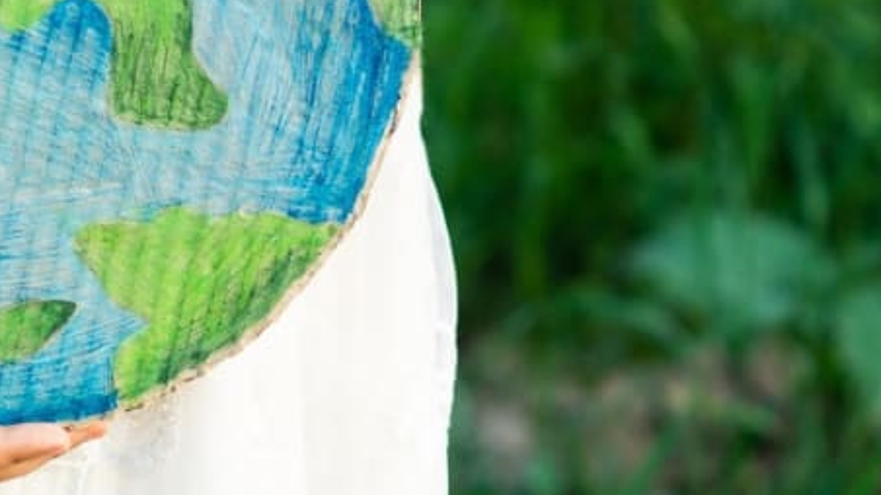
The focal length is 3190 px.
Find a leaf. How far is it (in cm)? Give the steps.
Position in the image: (733, 269)
Endpoints: (632, 262), (833, 279)
Span in the image = √((833 − 632)² + (279 − 262)²) = 202 px
Real span ≈ 11.4 cm
Distance = focal length × real span ÷ span in the image = 3190 × 11.4 ÷ 202 = 180.0 cm
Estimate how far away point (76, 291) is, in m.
0.96
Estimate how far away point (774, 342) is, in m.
1.82
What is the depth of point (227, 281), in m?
0.95
